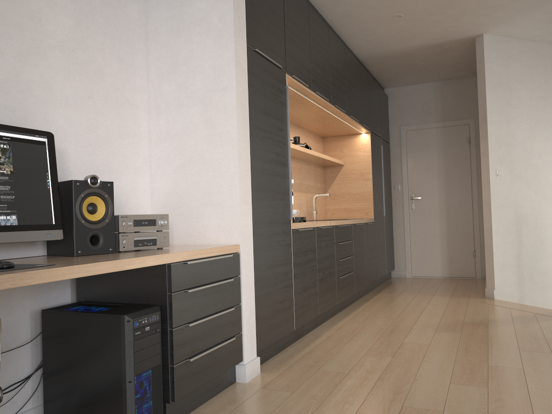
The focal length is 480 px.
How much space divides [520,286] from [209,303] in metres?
3.88

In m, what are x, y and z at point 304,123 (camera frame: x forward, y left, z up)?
(5.03, -0.30, 0.88)

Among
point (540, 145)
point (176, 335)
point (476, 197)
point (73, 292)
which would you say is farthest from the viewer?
point (476, 197)

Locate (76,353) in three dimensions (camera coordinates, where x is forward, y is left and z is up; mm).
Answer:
(1953, 814, -600)

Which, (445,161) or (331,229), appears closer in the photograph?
(331,229)

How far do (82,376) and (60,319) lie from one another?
0.83 ft

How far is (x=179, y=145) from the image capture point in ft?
9.15

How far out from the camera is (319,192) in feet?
18.9

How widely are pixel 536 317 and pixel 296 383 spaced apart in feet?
8.00

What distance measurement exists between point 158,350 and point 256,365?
85 centimetres

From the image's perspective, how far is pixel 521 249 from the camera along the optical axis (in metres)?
4.96

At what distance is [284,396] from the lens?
2369mm

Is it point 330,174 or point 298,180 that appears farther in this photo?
point 330,174

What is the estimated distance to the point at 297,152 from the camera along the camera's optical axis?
15.1 ft

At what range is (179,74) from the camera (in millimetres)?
2792

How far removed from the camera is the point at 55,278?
1502 mm

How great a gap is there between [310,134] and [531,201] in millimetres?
2469

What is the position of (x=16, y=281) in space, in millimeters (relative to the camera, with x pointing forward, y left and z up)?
(1381, 748, -214)

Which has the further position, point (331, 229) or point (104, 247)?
point (331, 229)

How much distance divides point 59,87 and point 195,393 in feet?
5.22

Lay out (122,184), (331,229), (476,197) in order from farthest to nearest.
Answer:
(476,197) > (331,229) > (122,184)

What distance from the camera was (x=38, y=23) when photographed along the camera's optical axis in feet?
7.18

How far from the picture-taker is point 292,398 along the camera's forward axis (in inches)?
92.3
